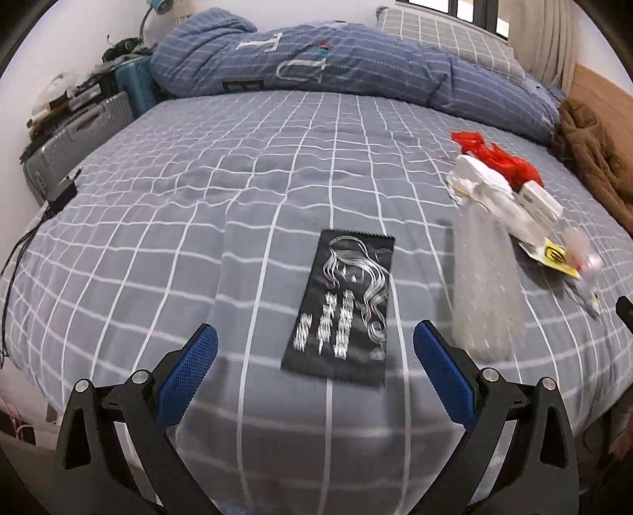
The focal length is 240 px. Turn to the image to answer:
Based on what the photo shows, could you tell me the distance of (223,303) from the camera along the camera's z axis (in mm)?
157

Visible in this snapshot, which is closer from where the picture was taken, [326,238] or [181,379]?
[181,379]

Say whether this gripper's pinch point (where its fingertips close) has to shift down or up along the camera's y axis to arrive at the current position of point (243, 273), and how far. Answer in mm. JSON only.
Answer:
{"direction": "up", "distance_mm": 25}

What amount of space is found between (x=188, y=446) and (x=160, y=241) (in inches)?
6.99

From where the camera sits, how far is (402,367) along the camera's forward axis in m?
0.13

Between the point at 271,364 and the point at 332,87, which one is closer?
the point at 271,364

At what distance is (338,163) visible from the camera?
289mm

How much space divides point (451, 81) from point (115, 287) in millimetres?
910

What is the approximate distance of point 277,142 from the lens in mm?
341

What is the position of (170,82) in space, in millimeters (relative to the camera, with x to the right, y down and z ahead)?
(-543, -671, 616)

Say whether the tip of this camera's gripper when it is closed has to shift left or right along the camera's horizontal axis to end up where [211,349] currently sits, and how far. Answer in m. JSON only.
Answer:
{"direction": "left", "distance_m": 0.048}

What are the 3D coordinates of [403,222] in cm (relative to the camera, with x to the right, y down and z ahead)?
(8.7, -3.7, 22.5)

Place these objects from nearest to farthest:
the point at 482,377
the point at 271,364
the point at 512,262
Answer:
the point at 482,377
the point at 271,364
the point at 512,262

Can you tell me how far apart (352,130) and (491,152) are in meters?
0.24

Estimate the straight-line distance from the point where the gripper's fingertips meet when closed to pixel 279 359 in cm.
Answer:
3.2

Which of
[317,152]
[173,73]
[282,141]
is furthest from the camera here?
[173,73]

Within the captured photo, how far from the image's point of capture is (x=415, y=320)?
15.7cm

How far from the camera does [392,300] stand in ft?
0.55

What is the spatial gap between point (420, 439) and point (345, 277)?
4.88 inches

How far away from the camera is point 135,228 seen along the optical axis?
0.680ft

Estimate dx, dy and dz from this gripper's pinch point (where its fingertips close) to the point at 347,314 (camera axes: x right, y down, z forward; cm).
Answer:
(2.2, 0.1, 2.6)

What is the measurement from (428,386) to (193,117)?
712 millimetres

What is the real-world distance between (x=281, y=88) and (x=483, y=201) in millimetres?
717

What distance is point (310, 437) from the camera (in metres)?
0.11

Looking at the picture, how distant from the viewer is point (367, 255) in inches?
7.39

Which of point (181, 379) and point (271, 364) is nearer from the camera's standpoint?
point (181, 379)

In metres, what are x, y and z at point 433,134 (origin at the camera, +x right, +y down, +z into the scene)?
(0.250, -0.263, 0.419)
